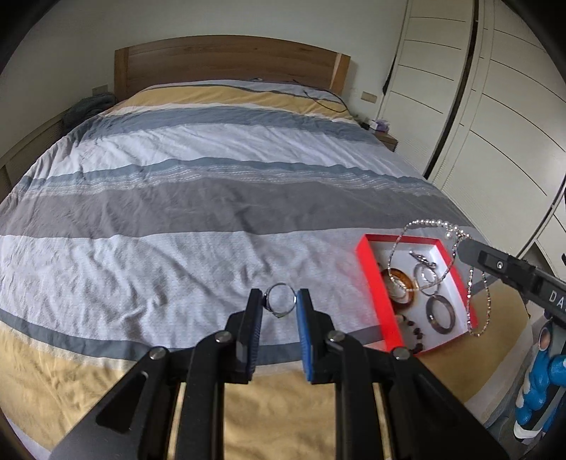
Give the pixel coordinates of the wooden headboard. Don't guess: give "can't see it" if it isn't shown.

230,60

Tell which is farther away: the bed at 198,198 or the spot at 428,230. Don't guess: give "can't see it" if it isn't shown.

spot at 428,230

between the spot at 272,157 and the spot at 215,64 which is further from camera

spot at 215,64

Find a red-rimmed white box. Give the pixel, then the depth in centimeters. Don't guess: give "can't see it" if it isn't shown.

371,272, 29.9 centimeters

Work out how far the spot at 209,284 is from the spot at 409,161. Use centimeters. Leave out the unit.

178.8

